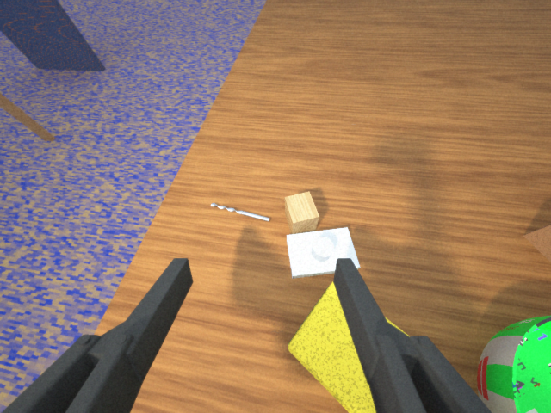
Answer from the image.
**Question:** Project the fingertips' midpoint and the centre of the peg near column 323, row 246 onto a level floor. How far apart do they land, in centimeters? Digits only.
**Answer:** 6

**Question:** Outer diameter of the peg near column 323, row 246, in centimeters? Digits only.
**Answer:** 2

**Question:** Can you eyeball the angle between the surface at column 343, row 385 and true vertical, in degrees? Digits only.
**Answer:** 90

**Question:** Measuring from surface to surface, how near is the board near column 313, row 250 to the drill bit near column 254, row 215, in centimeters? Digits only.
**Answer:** 3

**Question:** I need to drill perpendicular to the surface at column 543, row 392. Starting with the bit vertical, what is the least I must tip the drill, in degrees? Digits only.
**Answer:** 0

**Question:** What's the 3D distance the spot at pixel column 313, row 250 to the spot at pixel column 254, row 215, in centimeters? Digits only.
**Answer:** 8

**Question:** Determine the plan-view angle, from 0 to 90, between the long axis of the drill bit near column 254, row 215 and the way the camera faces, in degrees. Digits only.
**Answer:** 67

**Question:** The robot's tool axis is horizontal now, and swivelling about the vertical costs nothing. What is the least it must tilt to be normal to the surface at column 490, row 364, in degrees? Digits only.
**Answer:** 10

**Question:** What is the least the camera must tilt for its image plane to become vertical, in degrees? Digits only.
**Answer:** 60

